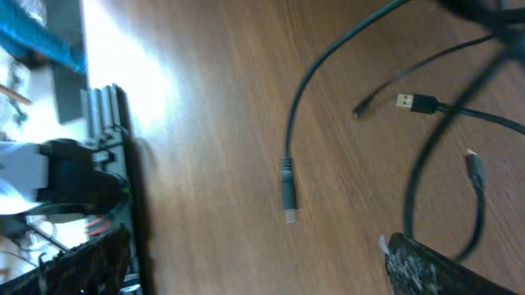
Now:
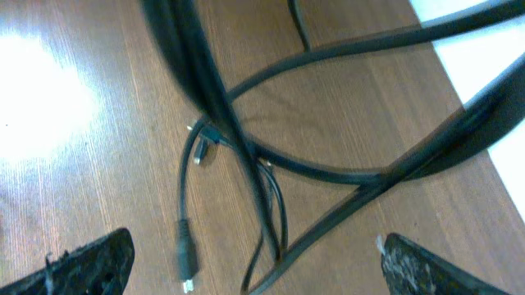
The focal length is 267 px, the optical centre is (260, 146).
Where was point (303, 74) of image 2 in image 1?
[377, 32]
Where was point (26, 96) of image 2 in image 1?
[163, 72]
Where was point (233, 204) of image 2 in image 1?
[319, 143]
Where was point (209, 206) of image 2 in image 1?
[299, 145]
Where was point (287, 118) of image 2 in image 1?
[363, 71]
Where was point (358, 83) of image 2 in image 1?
[434, 35]
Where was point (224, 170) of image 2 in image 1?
[310, 117]
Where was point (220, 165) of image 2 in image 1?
[306, 113]
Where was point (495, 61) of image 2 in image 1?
out of view
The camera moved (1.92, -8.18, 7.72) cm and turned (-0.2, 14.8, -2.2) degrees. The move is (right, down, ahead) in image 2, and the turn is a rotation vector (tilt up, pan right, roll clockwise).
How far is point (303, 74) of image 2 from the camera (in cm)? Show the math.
Match in image 1: (377, 32)
Lens distortion: small
Without the rotation = (377, 32) rotated by (0.2, -14.8, 2.2) degrees = (306, 42)
Parallax in y = 42 − 74 = -32 px
Pixels from centre = 42 − 146 = -104 px
Depth = (focal length × move down − pixels from centre × move ahead) ÷ parallax = (267 × (-8.18) − (-104) × 7.72) ÷ (-32) = (-2184.06 − (-802.88)) ÷ (-32) = -1381.18 ÷ (-32) = 43.2 cm
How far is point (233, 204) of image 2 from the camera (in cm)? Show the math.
Match in image 1: (319, 143)
Lens distortion: small
Without the rotation = (319, 143) rotated by (0.2, -14.8, 2.2) degrees = (249, 143)
Parallax in y = 143 − 204 = -61 px
Pixels from centre = 143 − 146 = -3 px
Depth = (focal length × move down − pixels from centre × move ahead) ÷ parallax = (267 × (-8.18) − (-3) × 7.72) ÷ (-61) = (-2184.06 − (-23.16)) ÷ (-61) = -2160.9 ÷ (-61) = 35.4 cm
